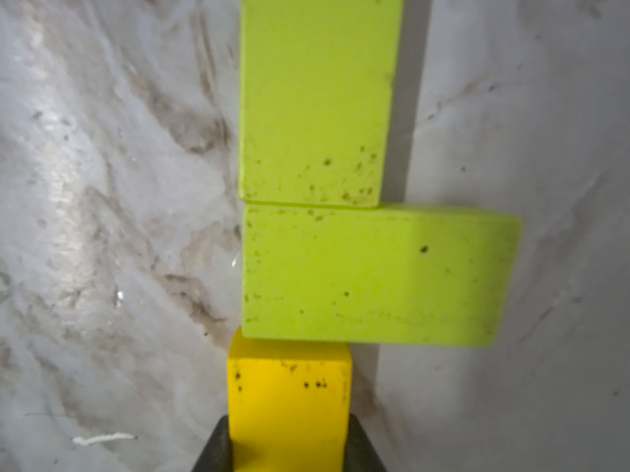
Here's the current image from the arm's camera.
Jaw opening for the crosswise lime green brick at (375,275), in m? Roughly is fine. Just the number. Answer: 0.03
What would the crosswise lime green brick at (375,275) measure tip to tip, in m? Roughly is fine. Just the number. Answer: 0.06
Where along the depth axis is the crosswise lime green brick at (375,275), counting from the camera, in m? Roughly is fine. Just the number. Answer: 0.07
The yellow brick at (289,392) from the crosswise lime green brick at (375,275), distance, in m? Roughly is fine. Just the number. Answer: 0.03
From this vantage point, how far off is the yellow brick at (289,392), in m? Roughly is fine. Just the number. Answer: 0.08
